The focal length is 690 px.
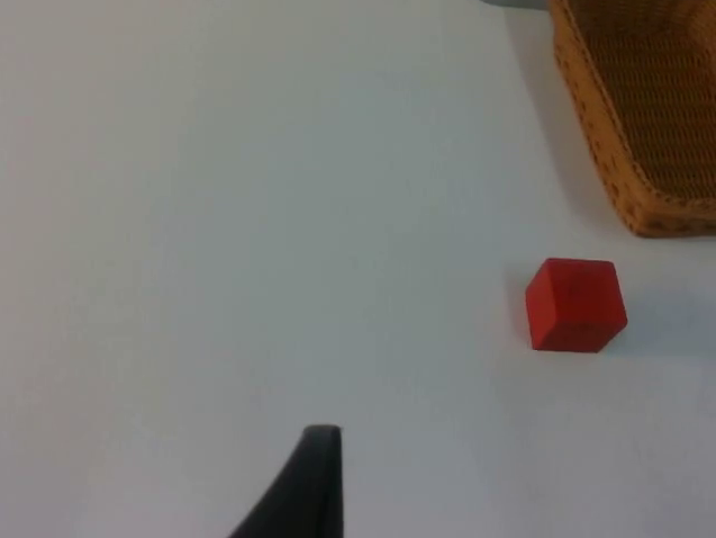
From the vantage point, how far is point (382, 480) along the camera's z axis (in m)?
0.426

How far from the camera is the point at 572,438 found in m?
0.457

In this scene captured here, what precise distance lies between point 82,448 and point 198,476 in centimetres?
7.1

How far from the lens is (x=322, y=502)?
88mm

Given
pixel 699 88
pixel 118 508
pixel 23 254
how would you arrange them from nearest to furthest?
1. pixel 118 508
2. pixel 23 254
3. pixel 699 88

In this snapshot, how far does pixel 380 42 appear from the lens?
65.1 cm

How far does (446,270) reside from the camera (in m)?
0.518

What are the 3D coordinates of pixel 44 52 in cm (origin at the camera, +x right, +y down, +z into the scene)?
(-26.4, -18.2, 59.0)

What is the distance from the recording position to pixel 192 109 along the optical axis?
57.5cm

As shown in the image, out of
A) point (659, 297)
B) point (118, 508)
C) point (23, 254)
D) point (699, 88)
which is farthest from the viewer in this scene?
point (699, 88)

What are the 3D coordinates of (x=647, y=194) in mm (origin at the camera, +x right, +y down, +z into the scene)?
(207, -53, 496)

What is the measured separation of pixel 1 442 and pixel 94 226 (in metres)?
0.163

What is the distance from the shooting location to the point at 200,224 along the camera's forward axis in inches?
20.22

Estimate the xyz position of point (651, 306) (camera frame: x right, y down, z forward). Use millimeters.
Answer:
(221, 29, 523)

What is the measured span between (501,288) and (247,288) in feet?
0.616

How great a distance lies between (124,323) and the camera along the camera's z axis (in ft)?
1.515

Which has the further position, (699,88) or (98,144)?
(699,88)

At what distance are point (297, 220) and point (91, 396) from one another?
19.2 centimetres

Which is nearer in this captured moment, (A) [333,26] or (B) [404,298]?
(B) [404,298]

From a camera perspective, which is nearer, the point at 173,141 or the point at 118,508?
the point at 118,508

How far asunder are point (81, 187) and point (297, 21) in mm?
262

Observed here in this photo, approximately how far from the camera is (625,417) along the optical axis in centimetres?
47.0

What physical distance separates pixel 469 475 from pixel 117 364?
23.6cm
